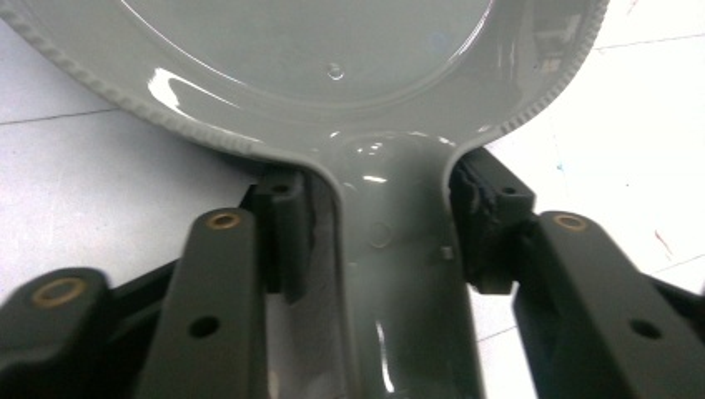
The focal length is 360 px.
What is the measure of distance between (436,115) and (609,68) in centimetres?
8.9

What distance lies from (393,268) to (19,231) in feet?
0.30

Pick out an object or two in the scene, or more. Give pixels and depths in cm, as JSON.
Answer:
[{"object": "grey dustpan", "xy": [333, 67], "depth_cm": 10.8}]

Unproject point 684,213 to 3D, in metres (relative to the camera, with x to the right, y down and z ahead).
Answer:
(0.137, 0.006, 0.148)

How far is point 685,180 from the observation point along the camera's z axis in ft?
0.49

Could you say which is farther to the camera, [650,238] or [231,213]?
[650,238]

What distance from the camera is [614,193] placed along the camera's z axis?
5.46 inches

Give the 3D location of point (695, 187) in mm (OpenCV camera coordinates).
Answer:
(144, -5, 151)

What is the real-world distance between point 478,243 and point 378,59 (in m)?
0.07

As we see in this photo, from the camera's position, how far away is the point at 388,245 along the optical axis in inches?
3.59

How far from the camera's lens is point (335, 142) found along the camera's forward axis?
99 millimetres

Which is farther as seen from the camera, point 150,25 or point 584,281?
point 150,25

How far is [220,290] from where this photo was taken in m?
0.06

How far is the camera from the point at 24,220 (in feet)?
0.28

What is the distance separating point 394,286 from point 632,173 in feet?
0.39

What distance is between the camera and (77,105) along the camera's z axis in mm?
92

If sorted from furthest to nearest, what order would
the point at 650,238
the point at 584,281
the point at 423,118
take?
the point at 650,238 → the point at 423,118 → the point at 584,281

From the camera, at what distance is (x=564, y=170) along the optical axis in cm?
13.3
